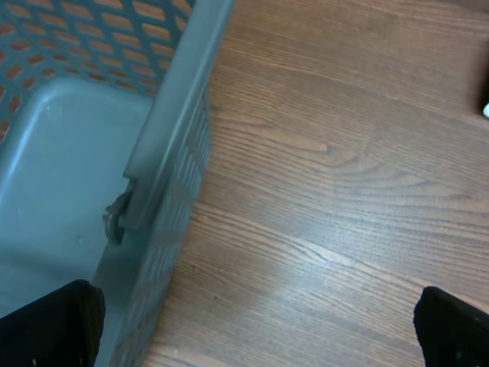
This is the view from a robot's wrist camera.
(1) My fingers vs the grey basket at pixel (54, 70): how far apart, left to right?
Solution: Left by 23.7 centimeters
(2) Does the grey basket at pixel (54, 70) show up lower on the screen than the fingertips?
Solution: No
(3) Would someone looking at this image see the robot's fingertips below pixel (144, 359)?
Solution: No
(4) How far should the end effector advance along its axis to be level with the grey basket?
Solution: 33.4 centimeters
